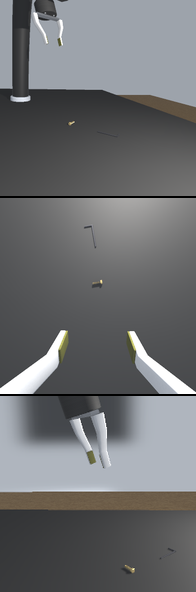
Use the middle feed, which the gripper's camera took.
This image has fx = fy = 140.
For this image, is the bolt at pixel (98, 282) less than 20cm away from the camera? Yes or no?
No
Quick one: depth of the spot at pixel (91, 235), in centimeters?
About 38.1cm
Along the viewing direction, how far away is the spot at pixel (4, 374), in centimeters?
About 38.3cm
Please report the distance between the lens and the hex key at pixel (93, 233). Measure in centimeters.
About 37.8cm
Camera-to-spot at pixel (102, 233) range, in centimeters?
About 38.0cm
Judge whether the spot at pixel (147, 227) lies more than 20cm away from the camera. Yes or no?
Yes
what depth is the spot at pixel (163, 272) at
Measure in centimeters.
About 36.8cm
